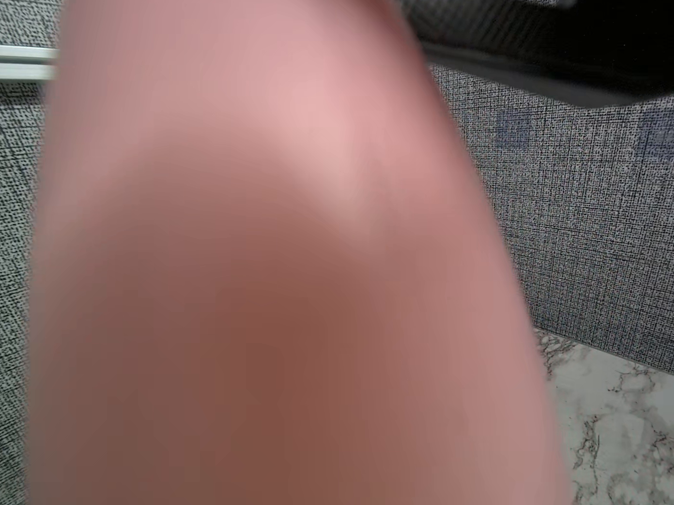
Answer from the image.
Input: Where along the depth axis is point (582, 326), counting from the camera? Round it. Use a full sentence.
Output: The photo places point (582, 326) at a depth of 57 centimeters.
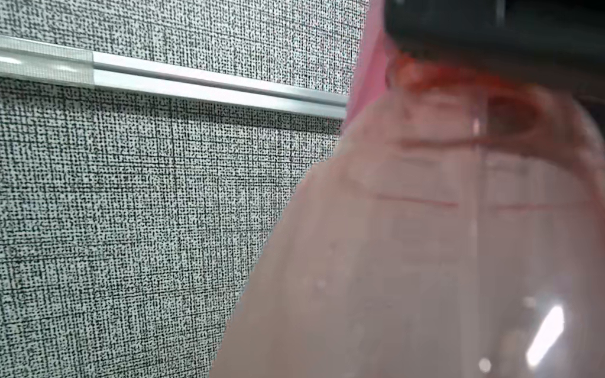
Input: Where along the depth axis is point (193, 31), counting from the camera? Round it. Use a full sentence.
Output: The photo places point (193, 31) at a depth of 50 centimeters.
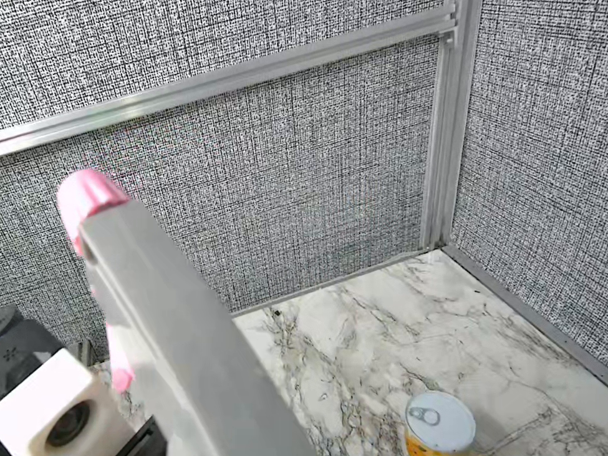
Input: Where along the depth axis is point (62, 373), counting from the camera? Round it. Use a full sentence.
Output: The photo places point (62, 373) at a depth of 13 centimeters.
